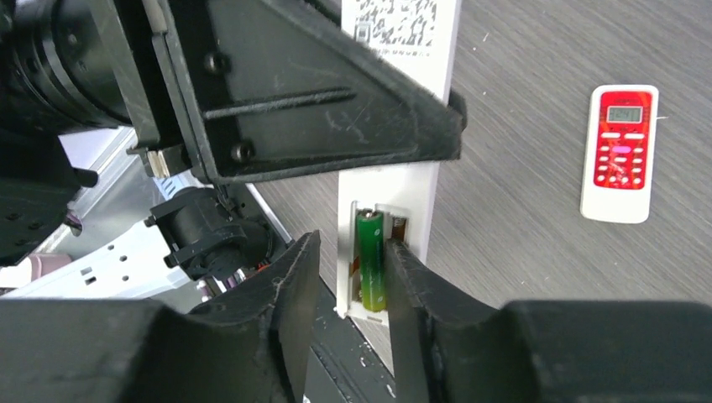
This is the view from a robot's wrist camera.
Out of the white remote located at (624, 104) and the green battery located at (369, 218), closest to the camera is the green battery.
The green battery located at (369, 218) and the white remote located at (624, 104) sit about 13.4 inches from each other.
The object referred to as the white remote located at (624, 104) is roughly 5.2 inches long.
